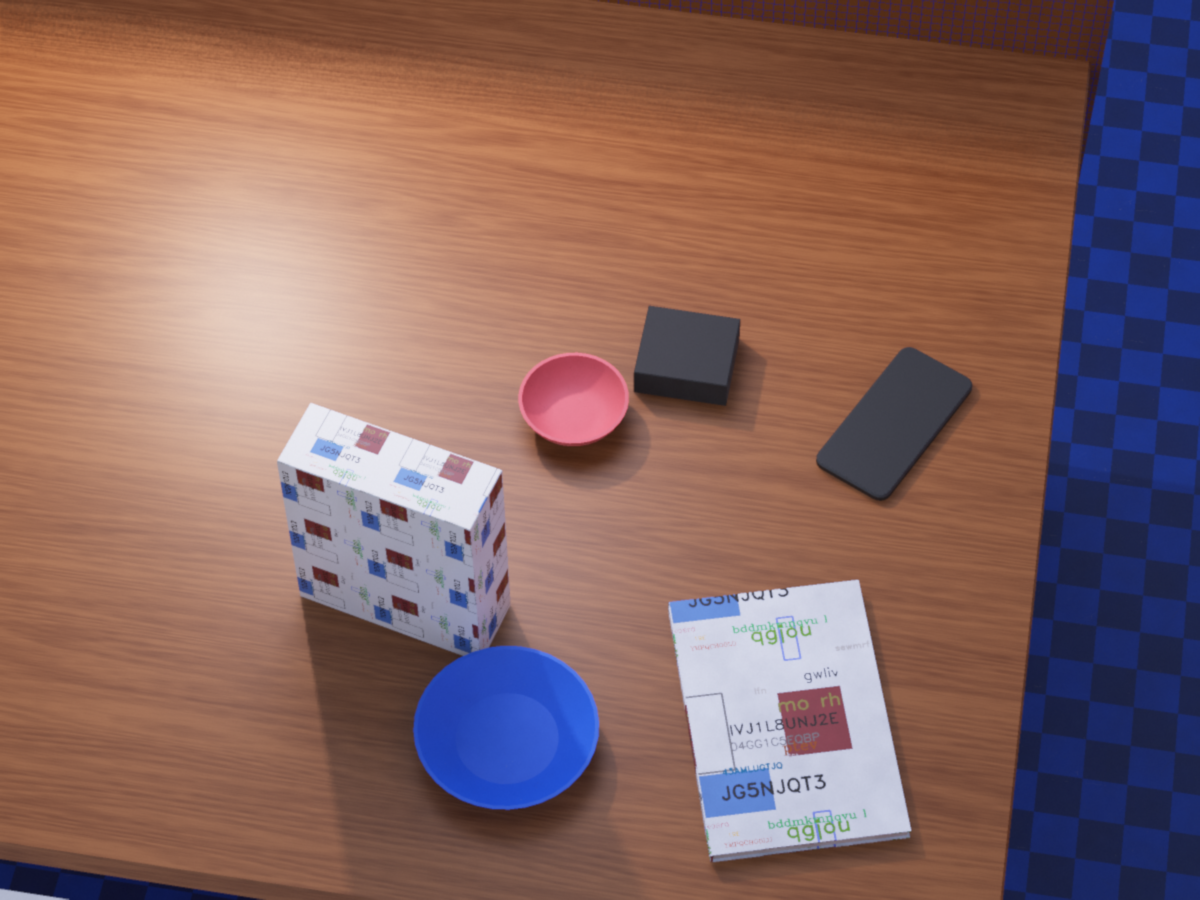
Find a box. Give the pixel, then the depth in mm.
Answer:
(687, 355), 2579 mm

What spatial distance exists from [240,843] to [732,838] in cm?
38.3

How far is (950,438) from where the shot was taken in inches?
101.04

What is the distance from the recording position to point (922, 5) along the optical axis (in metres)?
2.774

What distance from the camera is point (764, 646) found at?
2441 mm

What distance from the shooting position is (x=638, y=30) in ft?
9.265

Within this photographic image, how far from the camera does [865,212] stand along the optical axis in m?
2.702

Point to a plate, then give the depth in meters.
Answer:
(506, 727), 2.411 meters

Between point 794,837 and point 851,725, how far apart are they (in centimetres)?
11.0

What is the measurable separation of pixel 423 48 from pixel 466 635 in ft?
2.149

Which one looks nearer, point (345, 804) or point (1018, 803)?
point (345, 804)

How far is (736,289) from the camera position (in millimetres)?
2656

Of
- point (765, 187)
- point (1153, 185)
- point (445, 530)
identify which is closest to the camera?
point (445, 530)

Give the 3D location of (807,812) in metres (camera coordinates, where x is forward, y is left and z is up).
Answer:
(2.358, -0.162, -0.282)

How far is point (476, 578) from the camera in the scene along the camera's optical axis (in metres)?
2.346

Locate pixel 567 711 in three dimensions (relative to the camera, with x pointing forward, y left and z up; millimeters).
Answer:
(2412, 26, -208)

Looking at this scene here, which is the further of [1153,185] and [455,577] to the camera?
[1153,185]

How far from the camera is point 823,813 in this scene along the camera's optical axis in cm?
235.8

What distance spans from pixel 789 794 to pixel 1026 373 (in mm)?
464
